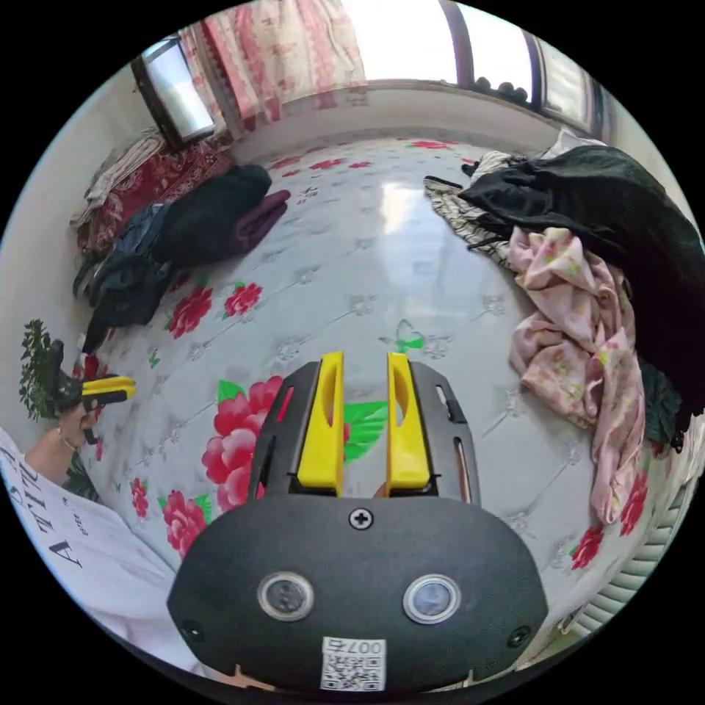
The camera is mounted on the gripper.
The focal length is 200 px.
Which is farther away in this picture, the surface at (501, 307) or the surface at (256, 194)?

surface at (256, 194)

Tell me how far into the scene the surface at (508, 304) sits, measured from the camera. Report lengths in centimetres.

23.3

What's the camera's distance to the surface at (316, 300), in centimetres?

28.4

